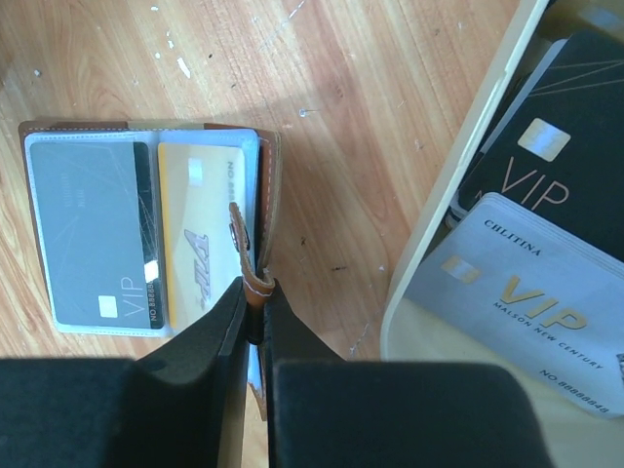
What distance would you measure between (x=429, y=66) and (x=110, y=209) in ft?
0.453

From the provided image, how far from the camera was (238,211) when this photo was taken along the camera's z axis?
0.460ft

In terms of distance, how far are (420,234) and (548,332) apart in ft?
0.188

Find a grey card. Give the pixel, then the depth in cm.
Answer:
[94,229], 17.6 cm

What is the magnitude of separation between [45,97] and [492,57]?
0.632 feet

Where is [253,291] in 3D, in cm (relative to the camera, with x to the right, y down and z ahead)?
(-1.8, 1.7, 12.3)

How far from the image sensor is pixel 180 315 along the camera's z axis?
0.612 feet

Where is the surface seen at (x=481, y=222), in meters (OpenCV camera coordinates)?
(0.050, -0.003, 0.130)

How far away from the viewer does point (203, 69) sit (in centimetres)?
16.8

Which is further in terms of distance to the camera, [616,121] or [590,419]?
[590,419]

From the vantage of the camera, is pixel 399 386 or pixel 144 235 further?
pixel 144 235

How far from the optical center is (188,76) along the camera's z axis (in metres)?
0.170

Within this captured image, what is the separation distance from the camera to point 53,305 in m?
0.187

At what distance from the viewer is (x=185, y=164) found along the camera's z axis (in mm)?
159

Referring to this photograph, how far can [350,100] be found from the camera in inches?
6.27

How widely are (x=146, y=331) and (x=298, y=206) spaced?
0.092 m

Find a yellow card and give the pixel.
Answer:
(201, 234)

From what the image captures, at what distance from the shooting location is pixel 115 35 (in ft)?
0.566

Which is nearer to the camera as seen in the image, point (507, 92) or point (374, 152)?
point (507, 92)
